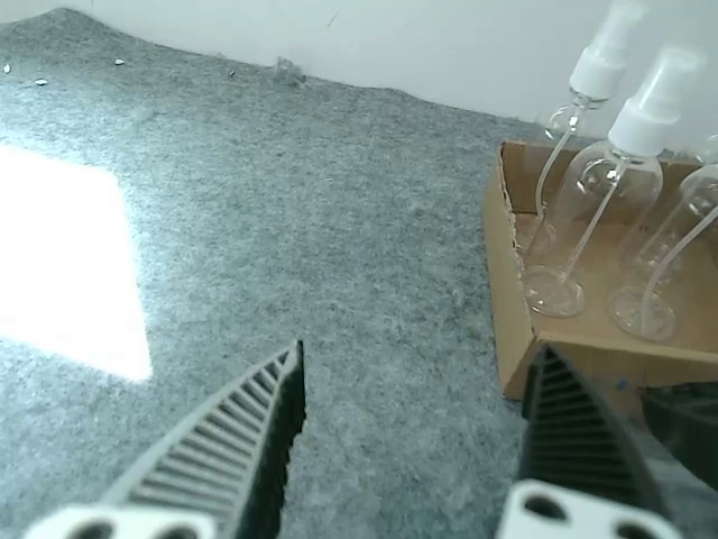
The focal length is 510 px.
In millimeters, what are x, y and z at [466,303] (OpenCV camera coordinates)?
(63, 19, 294)

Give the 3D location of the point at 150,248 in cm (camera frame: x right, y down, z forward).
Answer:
(-12.4, -1.4, 30.5)

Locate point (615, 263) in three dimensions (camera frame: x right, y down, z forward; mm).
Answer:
(165, -5, 326)

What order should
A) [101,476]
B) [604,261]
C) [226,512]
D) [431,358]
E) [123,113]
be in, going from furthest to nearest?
[123,113], [604,261], [431,358], [101,476], [226,512]

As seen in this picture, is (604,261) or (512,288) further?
(604,261)

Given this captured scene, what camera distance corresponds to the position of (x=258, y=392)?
0.338 feet

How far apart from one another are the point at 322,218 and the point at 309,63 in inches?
8.21

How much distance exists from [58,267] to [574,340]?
0.273m

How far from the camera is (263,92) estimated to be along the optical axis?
44.8cm

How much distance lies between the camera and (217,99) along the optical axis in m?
0.435

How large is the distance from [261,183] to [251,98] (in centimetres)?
12.3

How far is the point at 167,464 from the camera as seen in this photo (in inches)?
3.29

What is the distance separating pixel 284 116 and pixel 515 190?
0.203 meters

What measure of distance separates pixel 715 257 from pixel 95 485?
0.380 metres

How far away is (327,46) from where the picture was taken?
1.501ft

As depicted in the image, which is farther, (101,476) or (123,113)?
(123,113)

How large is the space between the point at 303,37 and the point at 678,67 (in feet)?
1.114

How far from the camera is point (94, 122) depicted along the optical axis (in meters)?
0.394

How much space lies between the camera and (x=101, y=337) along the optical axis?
0.849ft

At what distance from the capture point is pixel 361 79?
0.468 meters

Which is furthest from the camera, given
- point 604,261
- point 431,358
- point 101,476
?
point 604,261

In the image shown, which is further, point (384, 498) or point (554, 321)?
point (554, 321)

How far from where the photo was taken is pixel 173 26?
0.486 metres
